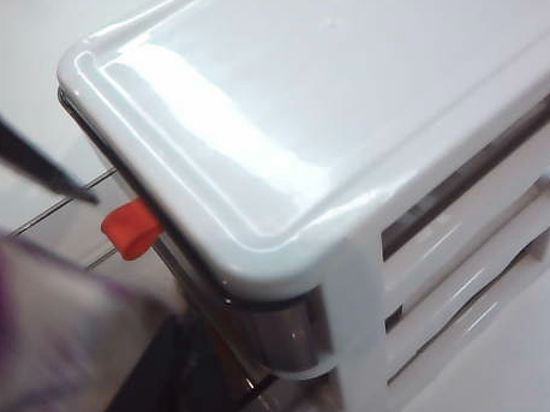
- What planar move lines the claw up with the white lid, no forward motion in mm? Number only. Positive means right and down.
= (+27, -5)
- what's the forward distance to the white lid from the fingertips along the approach axis
I need it in mm. Number only.
= 85
